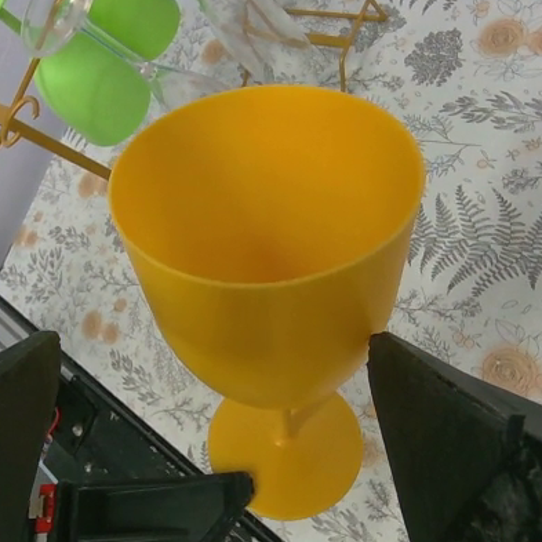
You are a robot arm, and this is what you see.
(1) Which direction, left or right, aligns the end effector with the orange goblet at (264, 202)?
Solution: right
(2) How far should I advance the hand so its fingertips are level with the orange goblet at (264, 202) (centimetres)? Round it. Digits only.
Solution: 5
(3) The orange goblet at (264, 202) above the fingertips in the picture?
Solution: yes
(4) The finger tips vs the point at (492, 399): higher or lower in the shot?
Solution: higher
